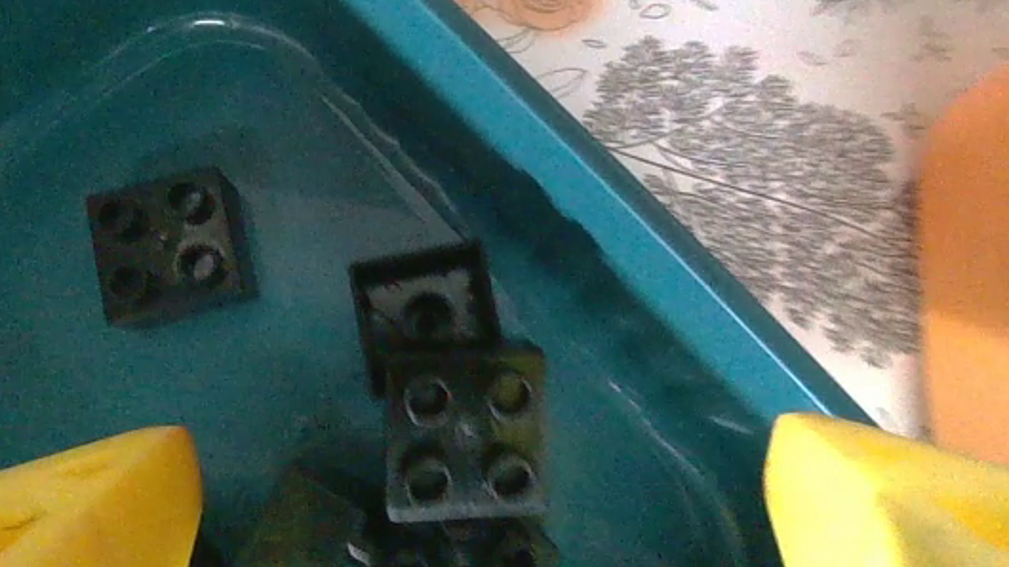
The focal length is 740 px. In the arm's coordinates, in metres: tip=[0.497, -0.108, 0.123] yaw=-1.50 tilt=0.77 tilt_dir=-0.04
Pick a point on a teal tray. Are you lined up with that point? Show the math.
Teal tray: at (575, 189)
Where the gripper would land if lowered straight down: (450, 448)
Error right in the picture: about 0.023 m
Error up in the picture: about 0.048 m
Picture right, in the arm's axes = (cos(yaw), sin(yaw)) = (cos(-1.50), sin(-1.50)) = (0.071, -0.997)
Picture up, in the arm's axes = (-sin(yaw), cos(yaw)) = (0.997, 0.071)
Move = error right * picture right + error up * picture up = 0.023 * (0.071, -0.997) + 0.048 * (0.997, 0.071) = (0.049, -0.020) m
Goal = tip + move = (0.497, -0.108) + (0.049, -0.020) = (0.546, -0.128) m
Distance to move = sqrt(0.049^2 + (-0.020)^2) = 0.053 m
Lined up (within 0.02 m)? 0.053 >= 0.02, so no
